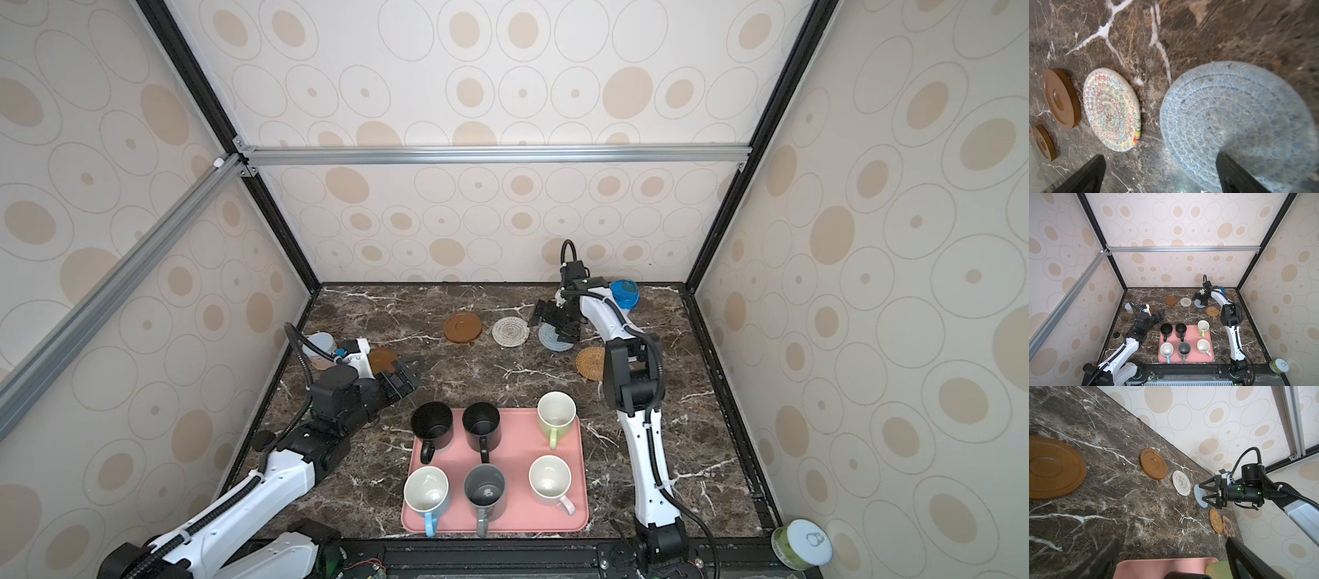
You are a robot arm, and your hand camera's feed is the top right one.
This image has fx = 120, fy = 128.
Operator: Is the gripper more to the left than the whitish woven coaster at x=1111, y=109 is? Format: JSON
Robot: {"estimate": false}
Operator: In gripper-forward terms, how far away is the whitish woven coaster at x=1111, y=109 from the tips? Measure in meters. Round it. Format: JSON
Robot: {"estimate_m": 0.06}
